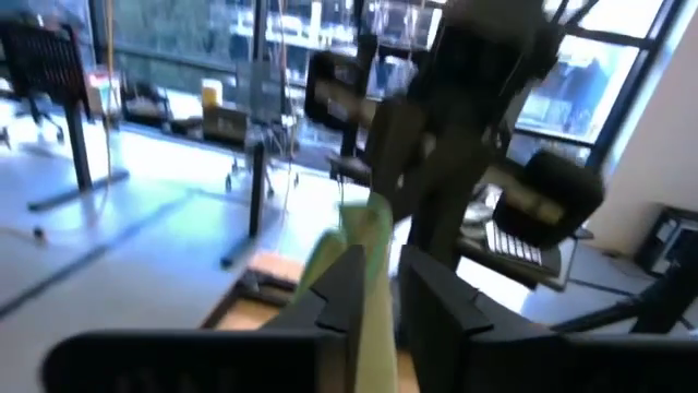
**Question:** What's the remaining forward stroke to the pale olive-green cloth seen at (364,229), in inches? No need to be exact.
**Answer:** 2 in.

